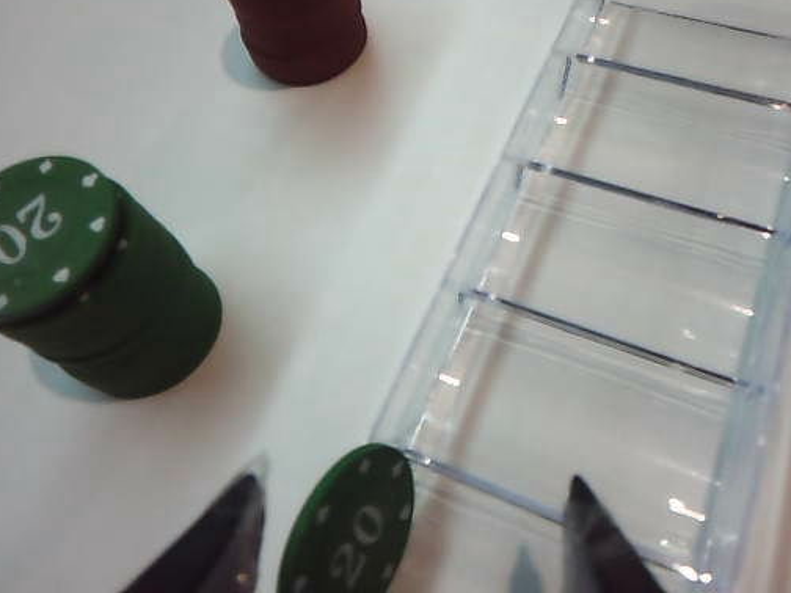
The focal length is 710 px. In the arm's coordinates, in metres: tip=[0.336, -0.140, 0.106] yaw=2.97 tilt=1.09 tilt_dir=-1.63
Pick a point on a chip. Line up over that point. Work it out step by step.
Chip: pixel (346, 546)
Spot straight below the gripper: (499, 572)
Error right in the image ≈ -0.026 m
Error up in the image ≈ 0.002 m
Image right, in the arm's axes = (cos(yaw), sin(yaw)) = (cos(2.97), sin(2.97)) = (-0.985, 0.171)
Image up, in the arm's axes = (-sin(yaw), cos(yaw)) = (-0.171, -0.985)
Move = error right * image right + error up * image up = -0.026 * (-0.985, 0.171) + 0.002 * (-0.171, -0.985) = (0.025, -0.006) m
Target = tip + move = (0.336, -0.140) + (0.025, -0.006) = (0.361, -0.146) m
Length of the move = sqrt(0.025^2 + (-0.006)^2) = 0.026 m
Already lined up (within 0.02 m)? 0.026 >= 0.02, so no
